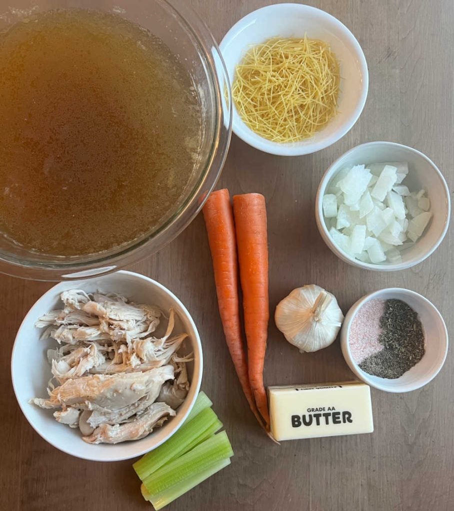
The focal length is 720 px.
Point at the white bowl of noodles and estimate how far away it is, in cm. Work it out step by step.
Location: (300, 29)
Edges: (264, 7), (342, 136)
Size in pixels = sqrt((342 - 264)^2 + (136 - 7)^2) = 151 px
Real size ≈ 11.9 cm
Distance from the camera = focal length * real size / size in pixels = 720 * 11.9 / 151 = 56.7 cm
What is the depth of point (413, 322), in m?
0.591
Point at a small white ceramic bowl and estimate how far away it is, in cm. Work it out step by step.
Location: (40, 372)
Edges: (29, 422), (177, 298)
Size in pixels = sqrt((177 - 29)^2 + (422 - 298)^2) = 193 px
Real size ≈ 14.4 cm
Distance from the camera = focal length * real size / size in pixels = 720 * 14.4 / 193 = 53.7 cm
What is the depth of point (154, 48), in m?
0.471
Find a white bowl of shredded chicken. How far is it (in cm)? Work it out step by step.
Location: (106, 366)
Edges: (25, 415), (189, 317)
Size in pixels = sqrt((189 - 25)^2 + (415 - 317)^2) = 191 px
Real size ≈ 14.3 cm
Distance from the camera = focal length * real size / size in pixels = 720 * 14.3 / 191 = 53.9 cm
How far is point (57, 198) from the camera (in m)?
0.455
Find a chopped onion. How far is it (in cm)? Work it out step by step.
Location: (374, 212)
Edges: (326, 188), (422, 234)
Size in pixels = sqrt((422 - 326)^2 + (234 - 188)^2) = 106 px
Real size ≈ 8.5 cm
Distance from the camera = focal length * real size / size in pixels = 720 * 8.5 / 106 = 57.7 cm
